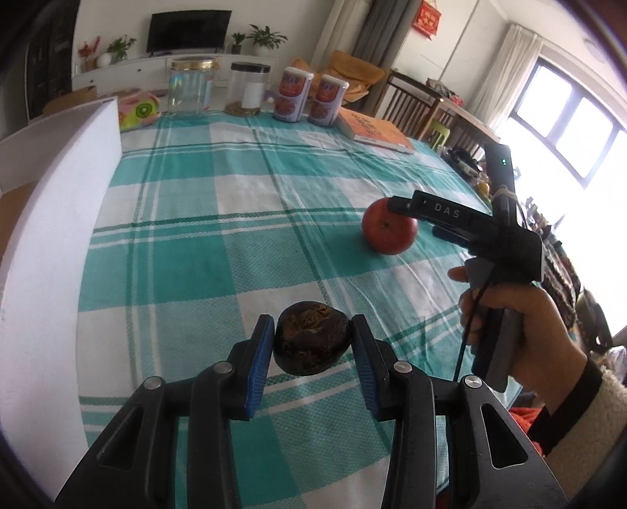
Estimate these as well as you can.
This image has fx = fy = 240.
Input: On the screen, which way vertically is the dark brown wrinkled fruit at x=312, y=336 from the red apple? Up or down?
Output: Down.
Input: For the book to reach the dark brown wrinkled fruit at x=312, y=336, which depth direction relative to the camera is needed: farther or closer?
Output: Closer.
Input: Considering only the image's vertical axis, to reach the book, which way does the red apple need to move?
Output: Up.
